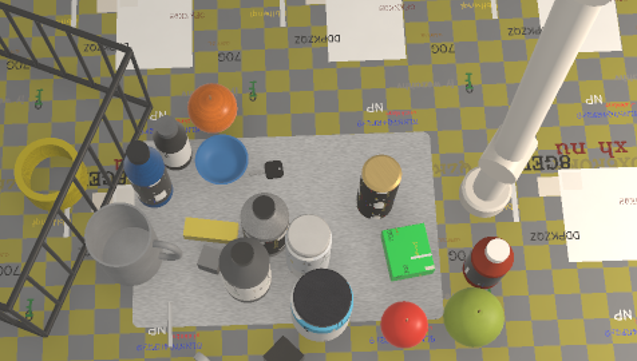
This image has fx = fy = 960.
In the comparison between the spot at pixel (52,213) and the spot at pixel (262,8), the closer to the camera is the spot at pixel (52,213).
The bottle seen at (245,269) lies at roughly 4.1 ft from the camera.
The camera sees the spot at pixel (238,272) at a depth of 4.1 ft.
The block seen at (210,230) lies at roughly 4.5 ft from the camera.
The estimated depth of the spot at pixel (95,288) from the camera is 4.4 ft.
